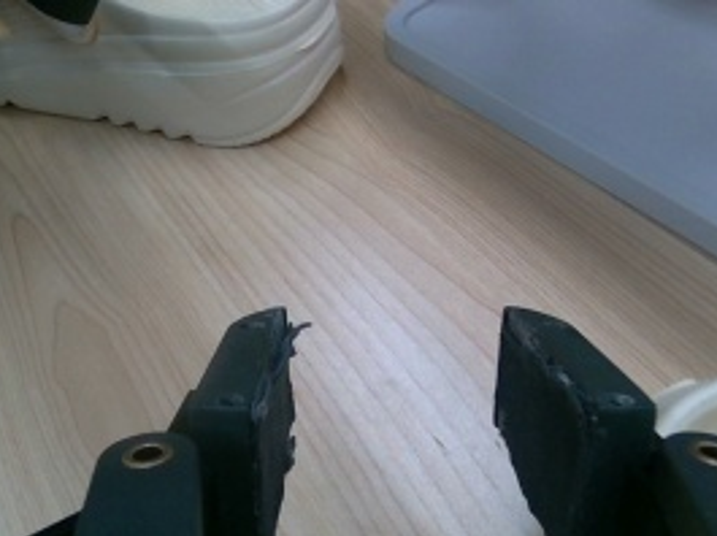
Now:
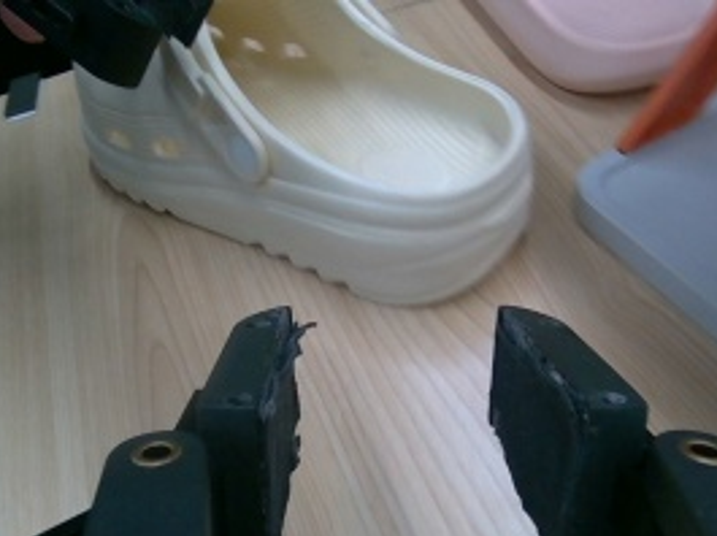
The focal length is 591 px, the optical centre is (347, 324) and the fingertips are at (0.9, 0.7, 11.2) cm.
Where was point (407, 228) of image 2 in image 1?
[235, 57]
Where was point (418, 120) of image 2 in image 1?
out of view
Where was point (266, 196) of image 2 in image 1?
[100, 55]
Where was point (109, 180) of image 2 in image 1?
out of view
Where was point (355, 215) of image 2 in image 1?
[186, 54]
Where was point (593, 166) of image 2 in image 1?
[395, 11]
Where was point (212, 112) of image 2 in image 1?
out of view
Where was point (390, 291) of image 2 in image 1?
[230, 131]
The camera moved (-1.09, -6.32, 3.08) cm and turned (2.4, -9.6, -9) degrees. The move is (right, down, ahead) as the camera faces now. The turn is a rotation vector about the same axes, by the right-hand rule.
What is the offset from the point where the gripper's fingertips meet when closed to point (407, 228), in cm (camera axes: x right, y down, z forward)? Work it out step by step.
Match in image 1: (235, 57)
Lens distortion: small
Corrected for the turn = (235, 57) rotated by (-2.4, 9.6, 9) degrees = (376, 83)
Parallax in y = 83 - 228 = -145 px
Pixels from centre = 83 - 324 = -241 px
Depth = (focal length · move down - pixels from centre · move ahead) / parallax = (591 · (-6.32) - (-241) · 3.08) / (-145) = (-3735.12 - (-742.28)) / (-145) = -2992.84 / (-145) = 20.6 cm
Right of the camera = (x - centre x) · depth / focal length = (407 - 347) · 20.6 / 591 = 2.1 cm
Down from the camera = (y - centre y) · depth / focal length = (228 - 324) · 20.6 / 591 = -3.3 cm
Offset = (right, down, depth) - fingertips = (2.1, -3.3, 20.6) - (0.9, 0.7, 11.2) = (1.2, -4.0, 9.4) cm
Would the fingertips close on that exact spot? no
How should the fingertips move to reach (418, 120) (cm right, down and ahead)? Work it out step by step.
Match in image 1: out of view, so can't triangulate
Depth by eye ≈ 24.7 cm
Right of the camera = (x - centre x) · depth / focal length = (418 - 347) · 24.7 / 591 = 3.0 cm
Down from the camera = (y - centre y) · depth / focal length = (120 - 324) · 24.7 / 591 = -8.5 cm
Offset = (right, down, depth) - fingertips = (3.0, -8.5, 24.7) - (0.9, 0.7, 11.2) = (2.1, -9.2, 13.5) cm
Would the fingertips close on that exact spot? no
